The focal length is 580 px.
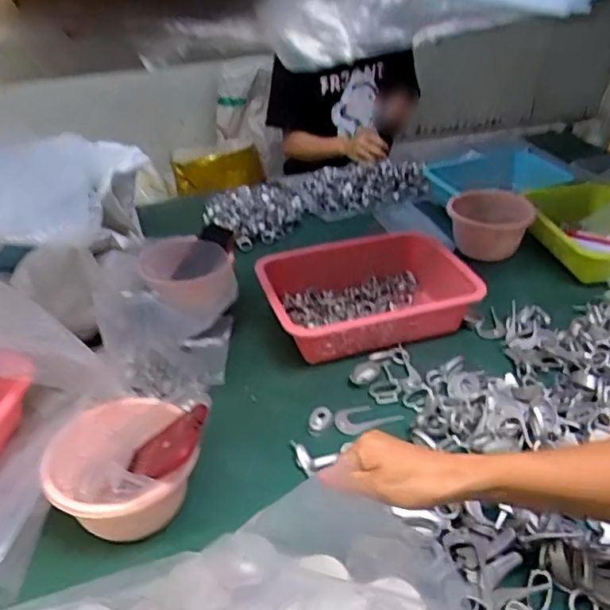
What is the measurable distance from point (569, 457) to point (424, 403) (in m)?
0.315

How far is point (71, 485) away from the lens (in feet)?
1.919

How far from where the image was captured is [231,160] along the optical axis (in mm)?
1949

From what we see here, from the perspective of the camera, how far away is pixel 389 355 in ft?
2.698

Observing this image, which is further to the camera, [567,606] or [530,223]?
[530,223]

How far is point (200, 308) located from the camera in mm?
893

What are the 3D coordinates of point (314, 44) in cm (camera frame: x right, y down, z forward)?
(0.8, -21.7, 48.3)

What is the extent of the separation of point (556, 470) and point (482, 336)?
0.450 meters

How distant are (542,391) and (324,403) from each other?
274mm

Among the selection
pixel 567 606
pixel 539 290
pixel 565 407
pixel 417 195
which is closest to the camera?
pixel 567 606

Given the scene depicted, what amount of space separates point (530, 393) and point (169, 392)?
443mm

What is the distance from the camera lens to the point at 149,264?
0.930 m

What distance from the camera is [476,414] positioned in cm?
71.8

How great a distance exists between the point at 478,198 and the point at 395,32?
24.62 inches

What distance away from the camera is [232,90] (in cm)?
207.2

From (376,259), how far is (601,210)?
1.572 ft

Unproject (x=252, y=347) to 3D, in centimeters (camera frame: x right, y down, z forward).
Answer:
(-7.5, 6.1, 83.1)

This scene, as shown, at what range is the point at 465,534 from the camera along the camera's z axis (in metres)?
0.577

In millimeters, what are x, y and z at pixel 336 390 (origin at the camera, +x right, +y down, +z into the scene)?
(42, 115, 782)

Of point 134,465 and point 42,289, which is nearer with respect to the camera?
point 134,465

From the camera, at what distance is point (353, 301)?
940mm

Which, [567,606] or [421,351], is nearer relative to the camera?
[567,606]

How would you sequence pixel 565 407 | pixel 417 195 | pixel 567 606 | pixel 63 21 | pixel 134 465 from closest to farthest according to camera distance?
pixel 63 21
pixel 567 606
pixel 134 465
pixel 565 407
pixel 417 195
